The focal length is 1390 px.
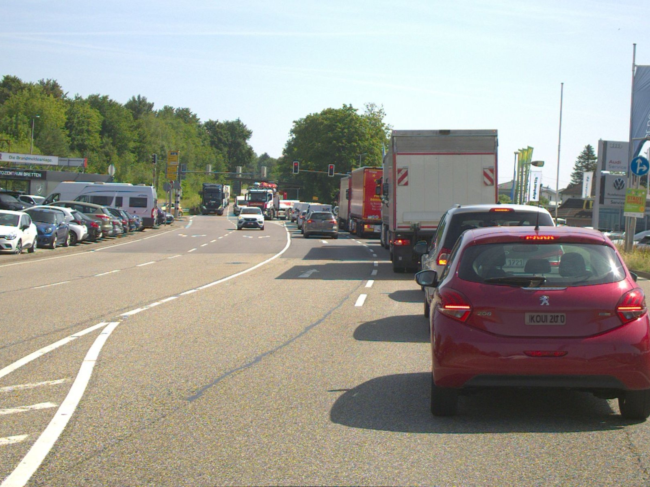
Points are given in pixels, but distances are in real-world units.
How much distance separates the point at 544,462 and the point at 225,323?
437 inches

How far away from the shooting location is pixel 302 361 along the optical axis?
14942mm

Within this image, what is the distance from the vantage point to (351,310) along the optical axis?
2257 cm

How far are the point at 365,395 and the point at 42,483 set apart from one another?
453 cm

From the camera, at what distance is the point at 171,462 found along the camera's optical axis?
8.82 meters

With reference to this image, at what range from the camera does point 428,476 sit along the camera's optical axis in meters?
8.50

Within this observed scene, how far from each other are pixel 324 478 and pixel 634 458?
2137 millimetres

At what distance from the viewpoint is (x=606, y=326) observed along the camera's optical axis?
10.2 metres

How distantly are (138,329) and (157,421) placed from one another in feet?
27.1

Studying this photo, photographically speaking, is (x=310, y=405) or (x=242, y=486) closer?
(x=242, y=486)

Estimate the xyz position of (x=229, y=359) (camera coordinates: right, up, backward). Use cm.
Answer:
(-103, -124, -1494)

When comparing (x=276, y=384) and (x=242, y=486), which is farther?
(x=276, y=384)

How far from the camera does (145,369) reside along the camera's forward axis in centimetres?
1391

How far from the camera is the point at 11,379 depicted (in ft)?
42.8

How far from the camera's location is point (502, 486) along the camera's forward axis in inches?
317

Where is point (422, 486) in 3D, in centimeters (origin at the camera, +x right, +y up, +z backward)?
(56, -139, -799)

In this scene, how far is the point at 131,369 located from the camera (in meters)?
13.9

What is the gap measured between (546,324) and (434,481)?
2333 mm

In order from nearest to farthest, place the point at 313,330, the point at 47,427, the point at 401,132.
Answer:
the point at 47,427, the point at 313,330, the point at 401,132

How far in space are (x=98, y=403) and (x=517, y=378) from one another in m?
3.53

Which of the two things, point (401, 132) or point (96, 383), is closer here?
point (96, 383)

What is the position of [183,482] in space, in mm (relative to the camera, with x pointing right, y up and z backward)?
(-823, -1381, -8080)

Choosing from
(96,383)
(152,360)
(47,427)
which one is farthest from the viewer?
(152,360)
